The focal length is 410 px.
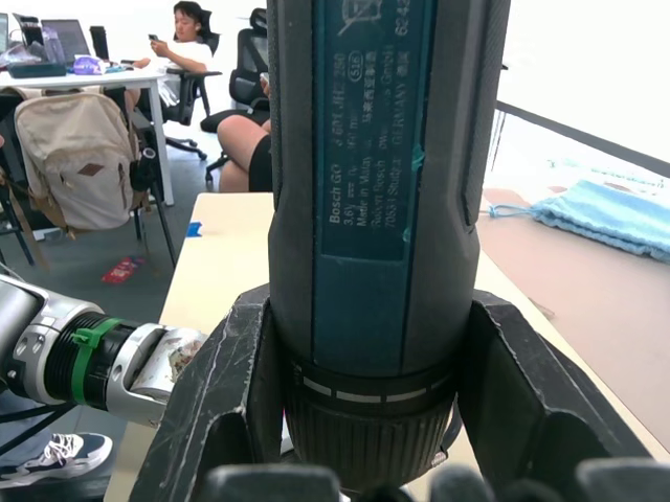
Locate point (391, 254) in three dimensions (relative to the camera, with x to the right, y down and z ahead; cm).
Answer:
(0.8, 0.1, 6.2)

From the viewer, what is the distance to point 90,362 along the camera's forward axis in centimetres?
23.8

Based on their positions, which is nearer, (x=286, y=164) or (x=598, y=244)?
(x=286, y=164)

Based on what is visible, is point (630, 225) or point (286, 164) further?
point (630, 225)

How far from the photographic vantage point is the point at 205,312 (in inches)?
16.19

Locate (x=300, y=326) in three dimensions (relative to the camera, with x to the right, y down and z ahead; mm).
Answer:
(-6, 14, 70)

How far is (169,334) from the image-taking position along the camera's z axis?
25.1cm

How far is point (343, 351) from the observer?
0.069 m

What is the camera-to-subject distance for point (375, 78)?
5.6cm

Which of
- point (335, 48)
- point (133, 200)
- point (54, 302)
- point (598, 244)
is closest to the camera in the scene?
point (335, 48)

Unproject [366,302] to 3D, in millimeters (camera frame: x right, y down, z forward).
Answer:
(5, 9, 65)

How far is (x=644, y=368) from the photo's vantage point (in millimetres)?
365

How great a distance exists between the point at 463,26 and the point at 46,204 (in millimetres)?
1421

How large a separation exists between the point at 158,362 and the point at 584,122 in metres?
1.126

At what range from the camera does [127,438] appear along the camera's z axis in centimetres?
29.5

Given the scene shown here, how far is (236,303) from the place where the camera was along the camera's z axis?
0.256 ft

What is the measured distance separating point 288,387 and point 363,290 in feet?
0.096

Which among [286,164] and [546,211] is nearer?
[286,164]

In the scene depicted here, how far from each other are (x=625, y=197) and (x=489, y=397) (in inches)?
30.18

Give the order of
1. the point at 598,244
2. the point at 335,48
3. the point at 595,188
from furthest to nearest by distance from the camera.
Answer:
the point at 595,188 → the point at 598,244 → the point at 335,48

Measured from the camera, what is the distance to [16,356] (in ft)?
0.796

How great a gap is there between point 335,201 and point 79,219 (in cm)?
139.6

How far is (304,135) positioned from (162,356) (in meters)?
0.219
